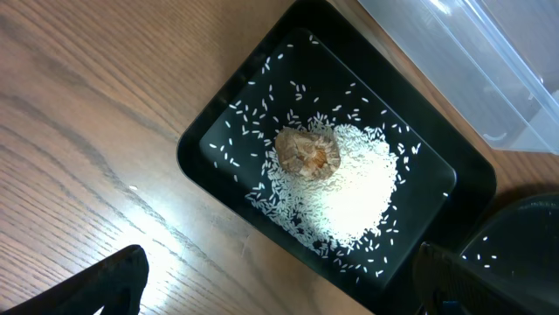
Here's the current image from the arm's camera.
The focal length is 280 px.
1. the black tray @ column 327, row 64 relative to the jaws, all three axes please
a: 0.05 meters left, then 0.03 meters down, then 0.22 meters forward
b: 0.05 meters right, then 0.03 meters up, then 0.22 meters forward
c: 0.05 meters right, then 0.03 meters down, then 0.22 meters forward
d: 0.05 meters left, then 0.03 meters up, then 0.22 meters forward
b: 0.05 meters right, then 0.03 meters up, then 0.22 meters forward
